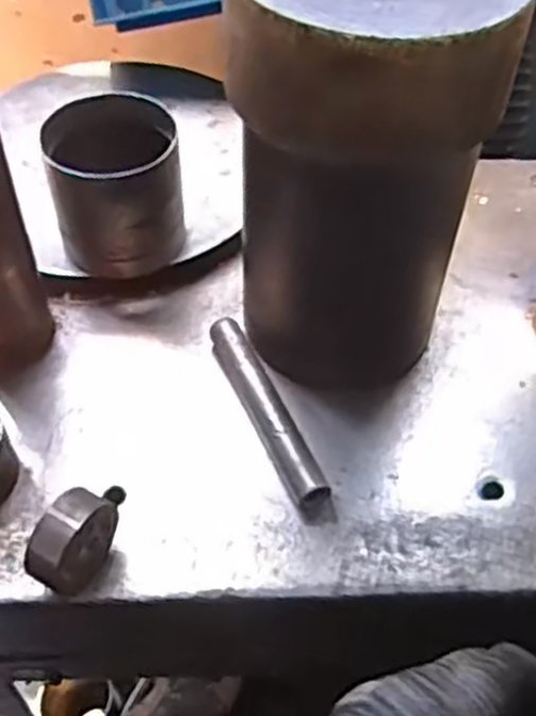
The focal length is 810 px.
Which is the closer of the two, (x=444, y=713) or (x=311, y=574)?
(x=444, y=713)

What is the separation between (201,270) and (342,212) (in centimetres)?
17.7

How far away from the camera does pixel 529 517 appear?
47.5 centimetres

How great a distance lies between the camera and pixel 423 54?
0.335m

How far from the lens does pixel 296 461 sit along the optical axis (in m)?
0.471

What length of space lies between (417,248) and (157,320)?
0.651 feet

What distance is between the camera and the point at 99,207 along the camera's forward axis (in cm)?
52.3

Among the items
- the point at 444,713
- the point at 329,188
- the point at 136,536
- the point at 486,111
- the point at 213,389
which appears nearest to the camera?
the point at 444,713

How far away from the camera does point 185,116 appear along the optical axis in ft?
2.202

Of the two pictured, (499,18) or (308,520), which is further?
(308,520)

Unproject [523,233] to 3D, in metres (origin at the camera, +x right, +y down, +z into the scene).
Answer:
(0.199, -0.097, 0.627)

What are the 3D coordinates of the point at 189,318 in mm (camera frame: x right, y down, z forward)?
(-55, -28, 564)

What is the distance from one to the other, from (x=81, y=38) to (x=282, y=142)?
26.18 inches

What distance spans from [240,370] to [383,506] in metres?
0.122

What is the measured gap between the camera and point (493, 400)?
0.526 meters

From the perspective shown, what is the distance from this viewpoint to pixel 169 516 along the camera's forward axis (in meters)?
0.472

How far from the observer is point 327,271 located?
0.466m

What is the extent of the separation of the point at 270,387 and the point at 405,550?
0.424 ft

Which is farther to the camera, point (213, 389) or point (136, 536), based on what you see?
point (213, 389)

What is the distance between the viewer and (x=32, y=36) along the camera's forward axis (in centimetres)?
96.2

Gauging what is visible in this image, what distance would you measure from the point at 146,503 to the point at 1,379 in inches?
5.14

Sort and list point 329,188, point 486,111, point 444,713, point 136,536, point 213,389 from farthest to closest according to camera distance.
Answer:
point 213,389 → point 136,536 → point 329,188 → point 486,111 → point 444,713

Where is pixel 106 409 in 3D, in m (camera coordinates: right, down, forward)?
(-0.103, 0.033, 0.516)
